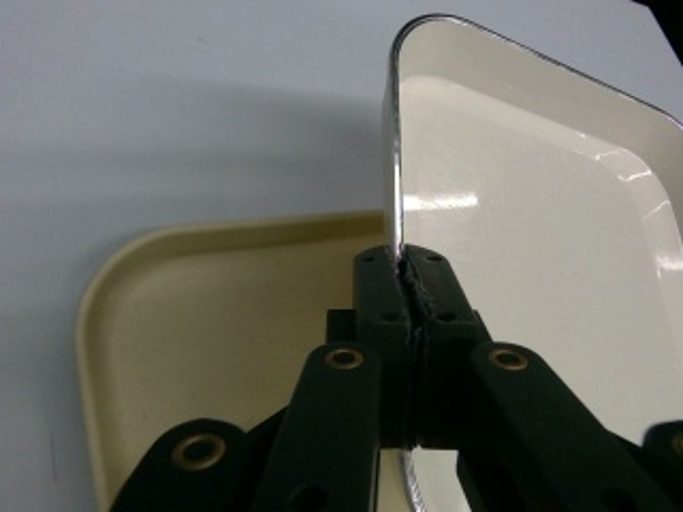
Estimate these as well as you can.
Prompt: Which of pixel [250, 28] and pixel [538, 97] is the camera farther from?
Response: That's pixel [250, 28].

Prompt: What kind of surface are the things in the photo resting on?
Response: They are on a plain, pale grey-white flat surface.

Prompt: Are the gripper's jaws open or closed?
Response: The jaws are closed on the edge of the white container.

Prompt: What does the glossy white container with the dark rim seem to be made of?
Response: Enamel-coated metal

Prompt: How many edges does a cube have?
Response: 12 edges

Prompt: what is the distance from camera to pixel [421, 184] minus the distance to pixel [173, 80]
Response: -0.054 metres.

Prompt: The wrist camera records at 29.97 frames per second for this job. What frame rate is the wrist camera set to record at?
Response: 29.97 frames per second

